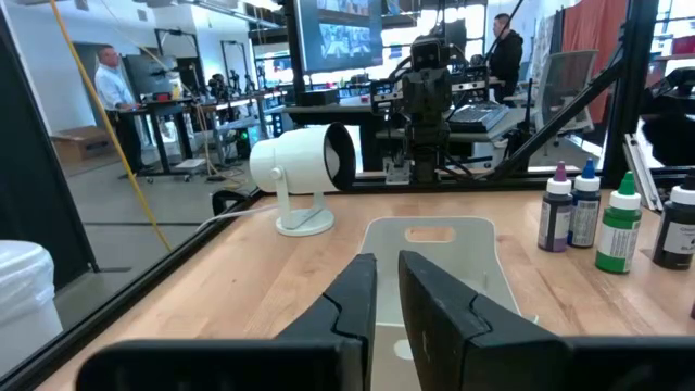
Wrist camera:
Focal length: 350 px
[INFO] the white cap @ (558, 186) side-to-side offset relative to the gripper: Right by 257mm.
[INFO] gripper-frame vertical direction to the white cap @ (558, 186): Down.
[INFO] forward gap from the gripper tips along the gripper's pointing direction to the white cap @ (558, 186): 333mm.
